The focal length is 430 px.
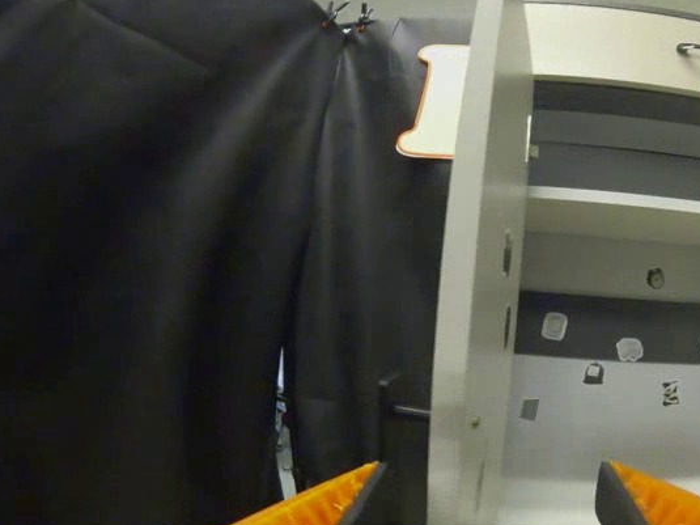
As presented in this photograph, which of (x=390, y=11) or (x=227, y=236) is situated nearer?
(x=227, y=236)

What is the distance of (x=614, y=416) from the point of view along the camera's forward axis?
53.8cm

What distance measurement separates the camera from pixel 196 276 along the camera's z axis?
1.777 feet

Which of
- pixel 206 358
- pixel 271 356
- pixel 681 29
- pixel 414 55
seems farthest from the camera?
pixel 414 55

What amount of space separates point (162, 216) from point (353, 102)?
0.492 m

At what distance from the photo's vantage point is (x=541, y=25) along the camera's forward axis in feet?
1.320

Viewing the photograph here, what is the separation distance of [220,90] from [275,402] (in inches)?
21.89

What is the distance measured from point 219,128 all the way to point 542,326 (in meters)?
0.608

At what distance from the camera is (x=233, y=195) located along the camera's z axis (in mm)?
594

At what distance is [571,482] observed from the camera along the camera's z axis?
0.459 metres

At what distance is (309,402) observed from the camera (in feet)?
2.321

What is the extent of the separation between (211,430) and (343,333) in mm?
307

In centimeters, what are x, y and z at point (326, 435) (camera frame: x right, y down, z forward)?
(-6.3, 34.8, 70.8)

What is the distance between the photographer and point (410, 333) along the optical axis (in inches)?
28.68

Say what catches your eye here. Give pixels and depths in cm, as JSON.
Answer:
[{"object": "grey cabinet", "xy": [694, 59], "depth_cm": 31.6}]

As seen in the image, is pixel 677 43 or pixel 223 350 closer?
pixel 677 43

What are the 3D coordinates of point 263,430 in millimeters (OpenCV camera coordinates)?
(-164, 305, 645)

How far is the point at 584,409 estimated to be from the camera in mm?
564
